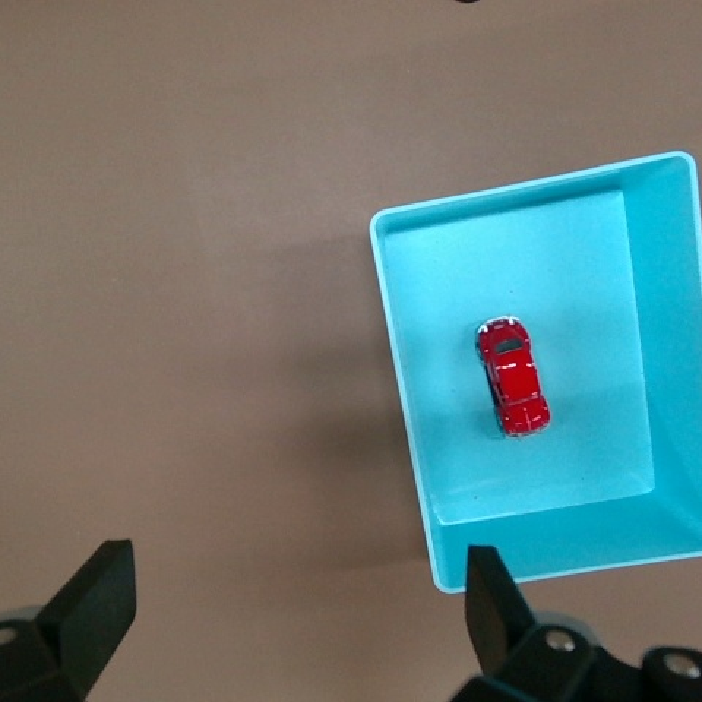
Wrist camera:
<question>up or down in the cam view to aim at the box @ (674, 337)</question>
<answer>up</answer>
<question>Am I to the right of the toy, meaning I should slide left?</question>
<answer>no</answer>
<question>Can you confirm the box lies to the right of the end effector?</question>
<answer>yes</answer>
<question>In the wrist image, what vertical offset does the toy have from the end effector's pointing axis?</question>
<answer>up 0.001 meters</answer>
<question>Please estimate how far the box lies ahead of the gripper tips along its pointing axis.</question>
<answer>about 0.310 meters</answer>
